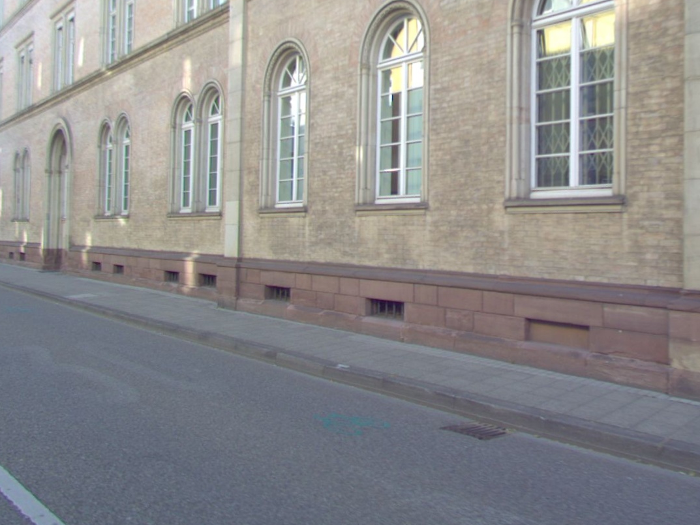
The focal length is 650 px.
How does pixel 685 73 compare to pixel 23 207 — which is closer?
pixel 685 73

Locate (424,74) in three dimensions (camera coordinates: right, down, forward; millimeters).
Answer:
(981, -2406, 8365)

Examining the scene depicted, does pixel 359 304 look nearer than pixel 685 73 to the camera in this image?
No

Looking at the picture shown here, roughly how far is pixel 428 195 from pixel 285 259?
360cm

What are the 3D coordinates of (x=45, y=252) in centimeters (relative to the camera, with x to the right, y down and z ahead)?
(-1050, -39, 2460)

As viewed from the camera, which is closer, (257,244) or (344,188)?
(344,188)

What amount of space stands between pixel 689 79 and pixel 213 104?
36.6ft

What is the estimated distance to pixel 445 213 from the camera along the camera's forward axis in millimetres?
8132

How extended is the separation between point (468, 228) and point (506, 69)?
1.89 meters

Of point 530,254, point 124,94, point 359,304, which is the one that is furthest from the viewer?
point 124,94

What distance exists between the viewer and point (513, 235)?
7253 millimetres

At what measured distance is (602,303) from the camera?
20.5ft

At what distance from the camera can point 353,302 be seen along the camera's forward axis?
31.5 ft

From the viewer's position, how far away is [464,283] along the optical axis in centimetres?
779

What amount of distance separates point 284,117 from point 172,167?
498 centimetres

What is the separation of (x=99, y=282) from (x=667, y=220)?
55.6 feet

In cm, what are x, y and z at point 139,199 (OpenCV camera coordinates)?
(-529, -158, 1749)

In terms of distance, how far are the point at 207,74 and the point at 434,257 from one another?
8385 millimetres

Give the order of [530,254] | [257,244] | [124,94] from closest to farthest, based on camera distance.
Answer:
[530,254] → [257,244] → [124,94]

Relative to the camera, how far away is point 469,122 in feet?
25.4

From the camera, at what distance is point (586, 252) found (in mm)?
6485

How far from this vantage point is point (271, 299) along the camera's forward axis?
1165cm

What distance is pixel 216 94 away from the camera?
14.5 m
